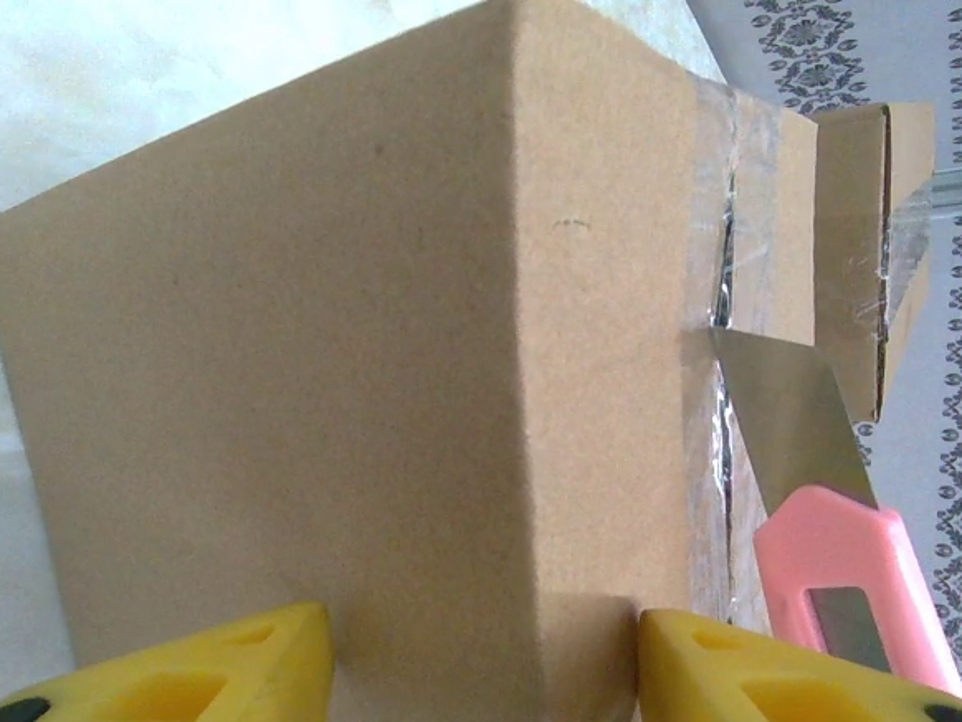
Which side border of the image, left or right, has less space between it and the thin blade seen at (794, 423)?
[a] right [b] left
Answer: [a]
Seen from the wrist camera, should the robot steer its gripper right or left to retreat from the thin blade?
[a] right [b] left
Answer: [b]
